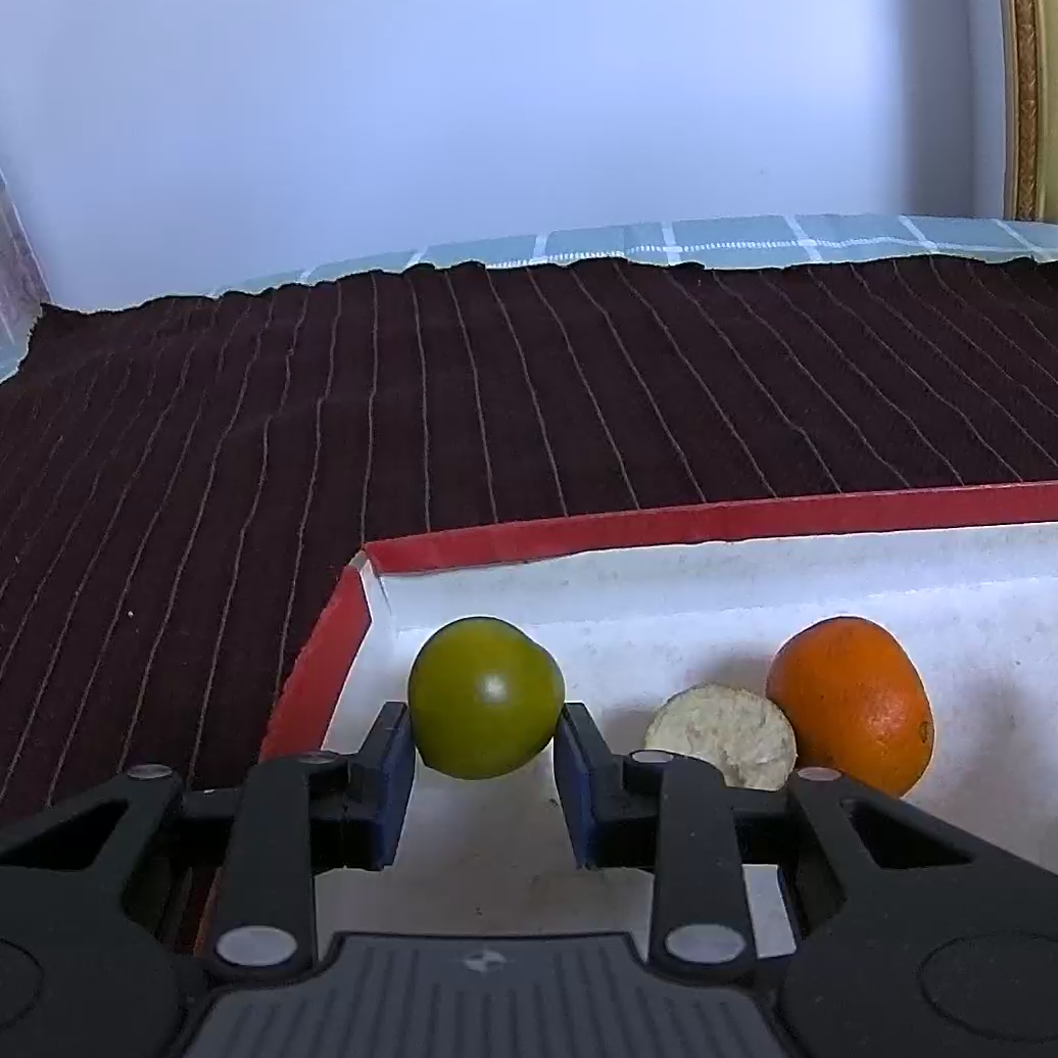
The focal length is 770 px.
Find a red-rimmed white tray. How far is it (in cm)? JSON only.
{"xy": [1043, 612], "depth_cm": 18.2}
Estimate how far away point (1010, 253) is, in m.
0.400
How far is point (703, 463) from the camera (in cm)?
27.2
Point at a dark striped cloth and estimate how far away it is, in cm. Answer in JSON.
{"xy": [95, 588], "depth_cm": 28.0}
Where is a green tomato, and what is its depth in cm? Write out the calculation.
Position in the image: (487, 694)
Edges: (486, 617), (486, 777)
Apparent size = 777 - 617 = 160 px
True size ~ 3.1 cm
Distance = focal length * true size / apparent size = 770 * 3.1 / 160 = 14.9 cm
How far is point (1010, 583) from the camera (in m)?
0.191
